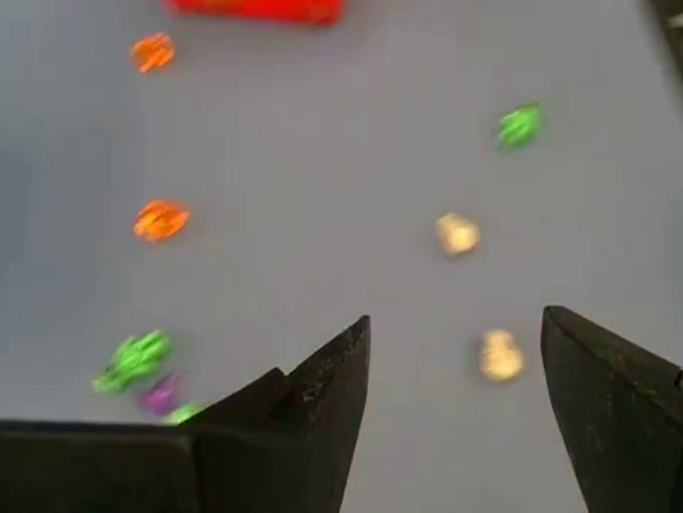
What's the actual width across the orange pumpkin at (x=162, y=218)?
2.7 centimetres
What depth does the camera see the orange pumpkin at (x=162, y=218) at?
27.1 centimetres
